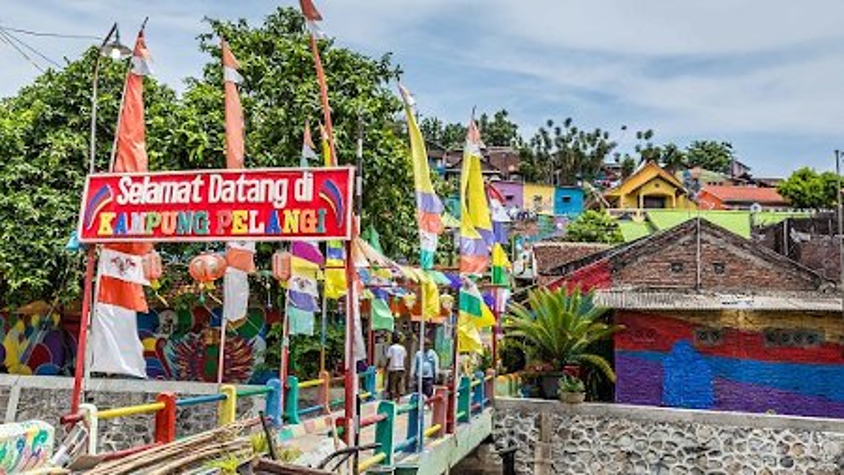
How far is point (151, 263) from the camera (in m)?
9.305
